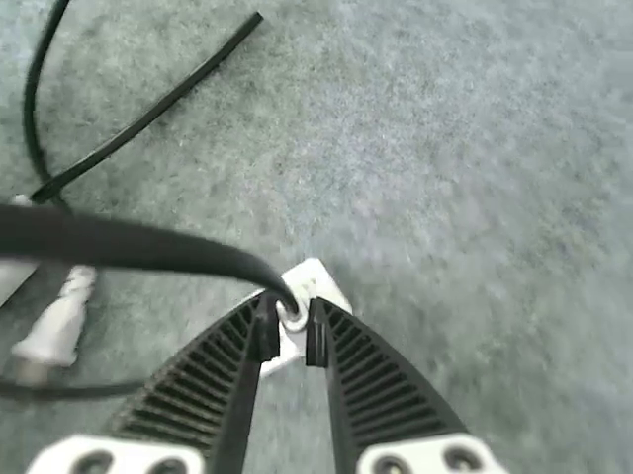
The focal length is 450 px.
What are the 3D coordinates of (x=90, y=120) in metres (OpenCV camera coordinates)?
(-0.109, -0.055, 0.221)

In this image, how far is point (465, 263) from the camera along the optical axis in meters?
0.213

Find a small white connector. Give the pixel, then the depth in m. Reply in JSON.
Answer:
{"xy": [318, 282], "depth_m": 0.189}

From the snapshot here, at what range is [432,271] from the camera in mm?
212

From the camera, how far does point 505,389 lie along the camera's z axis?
205 millimetres

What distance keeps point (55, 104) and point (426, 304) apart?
204 millimetres

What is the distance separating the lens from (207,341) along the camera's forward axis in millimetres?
105

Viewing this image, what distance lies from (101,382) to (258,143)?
0.424ft

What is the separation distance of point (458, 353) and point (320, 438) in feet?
0.238

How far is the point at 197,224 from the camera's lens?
0.702ft

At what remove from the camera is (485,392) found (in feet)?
0.671

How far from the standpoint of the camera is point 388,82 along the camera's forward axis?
0.225 m

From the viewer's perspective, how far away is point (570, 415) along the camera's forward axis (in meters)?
0.205

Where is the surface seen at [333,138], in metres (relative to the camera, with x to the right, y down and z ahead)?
(0.011, -0.046, 0.220)

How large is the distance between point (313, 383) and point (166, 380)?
117 millimetres

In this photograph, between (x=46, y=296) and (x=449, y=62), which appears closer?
(x=46, y=296)
